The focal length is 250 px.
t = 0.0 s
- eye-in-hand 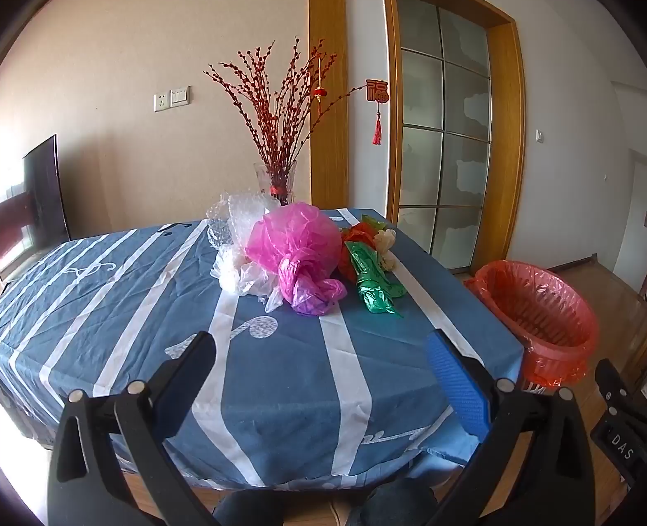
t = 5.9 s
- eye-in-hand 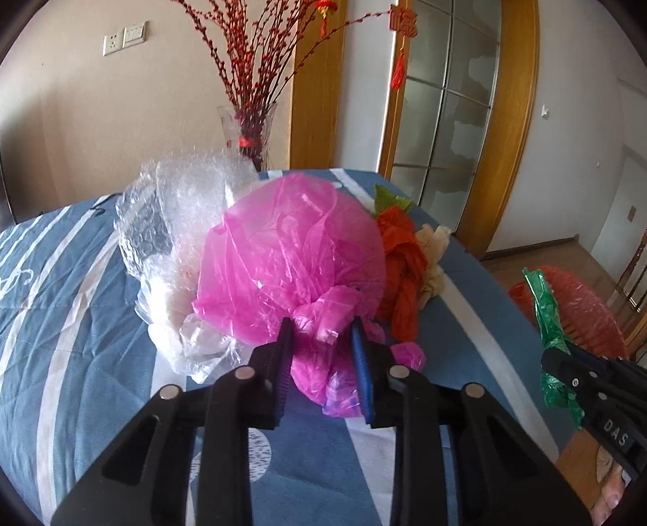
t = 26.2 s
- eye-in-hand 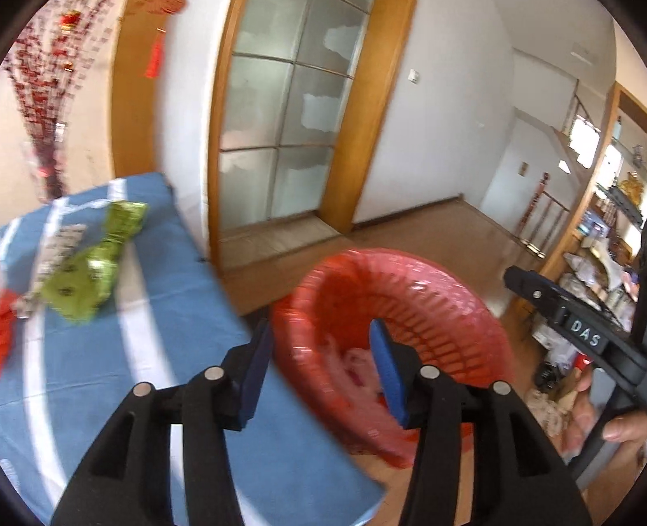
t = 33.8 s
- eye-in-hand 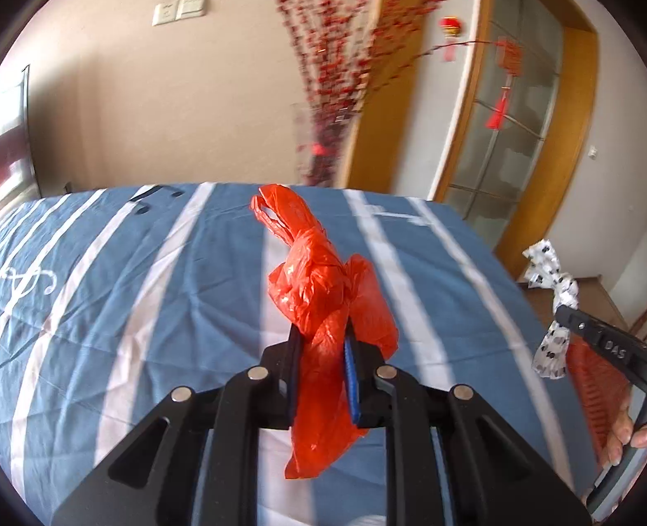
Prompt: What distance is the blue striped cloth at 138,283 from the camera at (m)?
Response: 0.214 m

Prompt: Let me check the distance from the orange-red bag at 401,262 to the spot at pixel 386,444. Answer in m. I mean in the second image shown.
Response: 0.134 m

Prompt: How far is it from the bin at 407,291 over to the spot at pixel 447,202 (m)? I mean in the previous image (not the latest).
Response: 3.255 m

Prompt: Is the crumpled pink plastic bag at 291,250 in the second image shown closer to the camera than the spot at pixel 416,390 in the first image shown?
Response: yes

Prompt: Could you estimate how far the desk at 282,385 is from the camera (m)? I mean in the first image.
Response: 0.207 m

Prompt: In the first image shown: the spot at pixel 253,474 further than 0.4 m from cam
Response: no

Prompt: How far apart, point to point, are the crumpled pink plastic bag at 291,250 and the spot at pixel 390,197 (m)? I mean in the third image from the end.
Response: 0.288 m

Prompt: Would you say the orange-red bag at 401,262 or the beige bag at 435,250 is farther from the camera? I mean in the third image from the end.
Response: the beige bag

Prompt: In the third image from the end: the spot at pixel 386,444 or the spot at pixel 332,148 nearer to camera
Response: the spot at pixel 386,444

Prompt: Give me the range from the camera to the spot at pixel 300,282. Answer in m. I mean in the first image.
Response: 0.285 m

